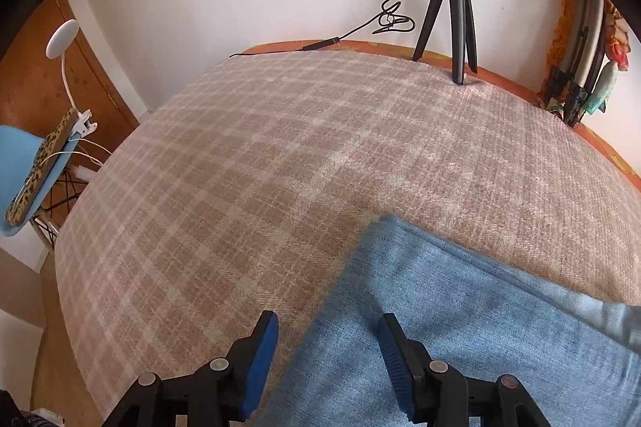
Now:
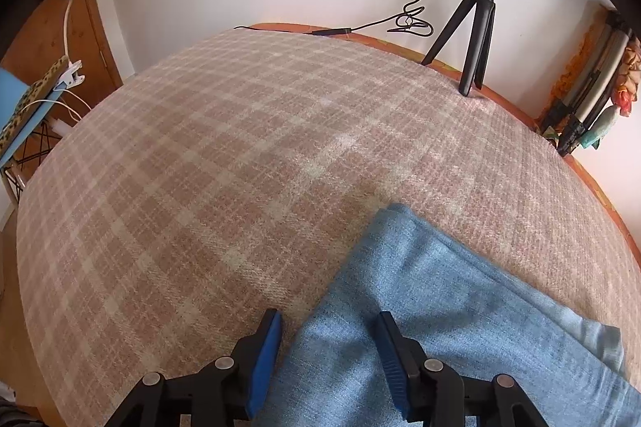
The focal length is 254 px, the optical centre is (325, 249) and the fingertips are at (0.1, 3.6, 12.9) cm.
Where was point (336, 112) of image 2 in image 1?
[329, 130]
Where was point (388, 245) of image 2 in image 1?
[378, 253]
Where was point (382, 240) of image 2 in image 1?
[371, 249]
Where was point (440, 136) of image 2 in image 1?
[434, 134]
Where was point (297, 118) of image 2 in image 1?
[293, 144]
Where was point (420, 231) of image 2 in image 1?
[410, 236]
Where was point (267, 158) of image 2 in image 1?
[267, 188]
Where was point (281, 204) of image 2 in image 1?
[283, 231]
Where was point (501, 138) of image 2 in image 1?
[501, 121]
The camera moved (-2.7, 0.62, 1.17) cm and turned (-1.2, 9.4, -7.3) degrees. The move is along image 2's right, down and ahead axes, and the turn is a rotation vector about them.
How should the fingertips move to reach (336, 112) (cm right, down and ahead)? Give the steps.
Match in image 1: (329, 130)
Lens distortion: significant, but it mostly cancels in the depth
With the camera's turn undone = (329, 130) rotated by (1.2, -9.4, 7.3) degrees = (303, 122)
Disparity in x = 303 - 336 = -33 px
Pixels from centre = 303 - 325 = -22 px
Depth = (focal length · move right - pixels from centre · move ahead) / disparity = (254 · (-2.7) - (-22) · 1.17) / (-33) = (-685.8 - (-25.74)) / (-33) = -660.06 / (-33) = 20.0 cm
Right of the camera ≈ 1.0 cm
Down from the camera ≈ -12.1 cm
From the fingertips = (right, down, depth) - fingertips = (1.0, -12.1, 20.0) - (0.1, 3.6, 12.9) = (0.9, -15.7, 7.1) cm
Between the fingers? no
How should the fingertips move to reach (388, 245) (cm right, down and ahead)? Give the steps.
Match in image 1: (378, 253)
Lens distortion: small
With the camera's turn undone = (378, 253) rotated by (1.2, -9.4, 7.3) degrees = (335, 252)
Disparity in x = 335 - 388 = -53 px
Pixels from centre = 335 - 325 = 10 px
Depth = (focal length · move right - pixels from centre · move ahead) / disparity = (254 · (-2.7) - 10 · 1.17) / (-53) = (-685.8 - 11.7) / (-53) = -697.5 / (-53) = 13.2 cm
Right of the camera = (x - centre x) · depth / focal length = (388 - 325) · 13.2 / 254 = 3.3 cm
Down from the camera = (y - centre y) · depth / focal length = (245 - 249) · 13.2 / 254 = -0.2 cm
From the fingertips = (right, down, depth) - fingertips = (3.3, -0.2, 13.2) - (0.1, 3.6, 12.9) = (3.2, -3.8, 0.3) cm
Between the fingers? no
